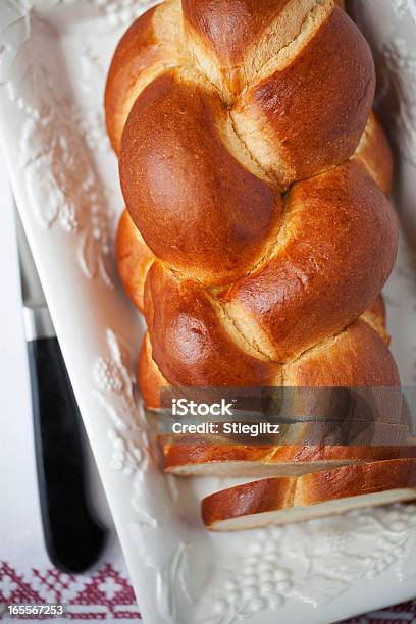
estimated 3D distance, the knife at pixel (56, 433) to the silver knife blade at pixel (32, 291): 7.3 cm
